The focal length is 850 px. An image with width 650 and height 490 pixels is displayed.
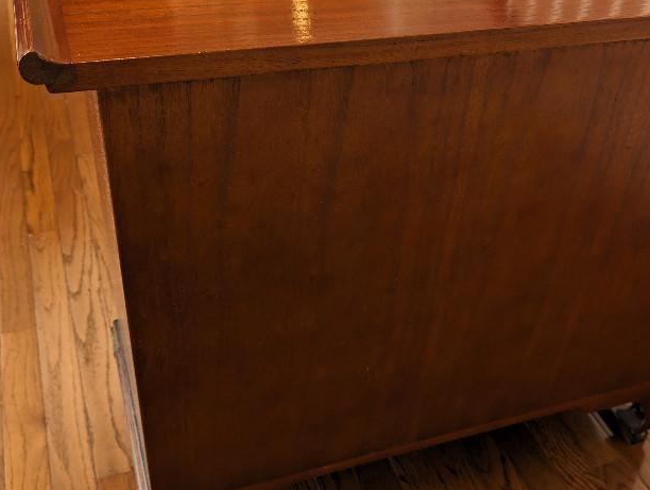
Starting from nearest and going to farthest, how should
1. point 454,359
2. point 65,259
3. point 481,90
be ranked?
point 481,90
point 454,359
point 65,259

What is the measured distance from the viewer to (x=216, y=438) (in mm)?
1204

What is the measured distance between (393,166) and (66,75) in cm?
40

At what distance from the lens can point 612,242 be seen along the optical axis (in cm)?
123

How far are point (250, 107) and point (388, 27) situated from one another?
0.57ft

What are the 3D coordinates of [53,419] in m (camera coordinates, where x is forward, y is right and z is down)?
(1.57, -0.50, 0.32)

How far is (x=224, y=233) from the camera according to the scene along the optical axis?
0.99 metres

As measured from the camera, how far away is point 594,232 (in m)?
1.20

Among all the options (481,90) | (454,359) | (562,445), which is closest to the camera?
(481,90)

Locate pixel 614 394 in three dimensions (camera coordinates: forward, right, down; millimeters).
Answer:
(1489, 513, 265)

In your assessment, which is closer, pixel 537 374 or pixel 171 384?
pixel 171 384

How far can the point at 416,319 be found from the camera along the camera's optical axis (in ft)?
3.93

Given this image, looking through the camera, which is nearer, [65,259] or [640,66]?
[640,66]

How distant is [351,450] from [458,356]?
0.23 m

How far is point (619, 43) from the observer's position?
39.3 inches

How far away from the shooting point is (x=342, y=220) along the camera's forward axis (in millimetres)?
1038

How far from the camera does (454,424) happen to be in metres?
1.39

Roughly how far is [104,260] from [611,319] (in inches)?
44.7

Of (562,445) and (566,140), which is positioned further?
(562,445)

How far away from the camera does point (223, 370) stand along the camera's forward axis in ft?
3.70

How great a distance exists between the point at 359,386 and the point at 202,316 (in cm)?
30

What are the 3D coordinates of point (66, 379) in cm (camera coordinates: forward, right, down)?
(165, -50, 26)

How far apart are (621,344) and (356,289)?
54 cm
